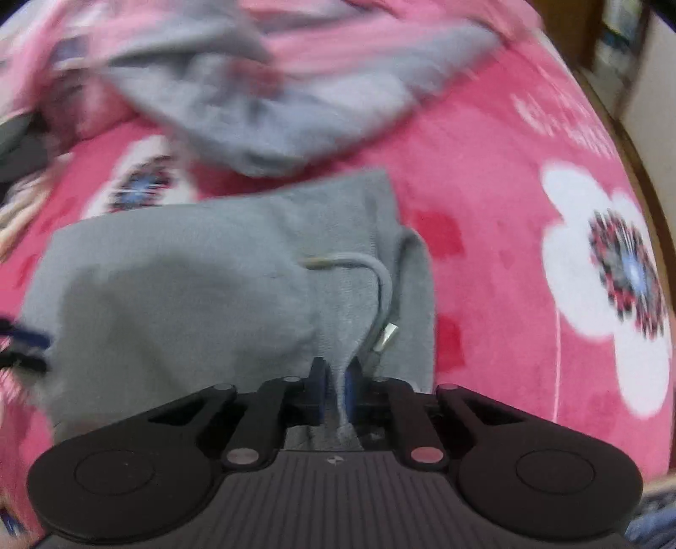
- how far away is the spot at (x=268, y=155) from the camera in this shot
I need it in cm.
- About 26.8 cm.
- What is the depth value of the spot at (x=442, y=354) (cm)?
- Roughly 21.7 cm.
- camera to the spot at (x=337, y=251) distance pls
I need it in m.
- The spot at (x=337, y=251) sits about 0.200 m away.
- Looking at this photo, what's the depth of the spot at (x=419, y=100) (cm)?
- The camera is 33.0 cm from the spot at (x=419, y=100).
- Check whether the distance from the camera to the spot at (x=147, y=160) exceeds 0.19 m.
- yes
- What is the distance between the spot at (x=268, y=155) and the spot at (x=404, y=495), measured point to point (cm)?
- Somewhere around 28.5 cm.
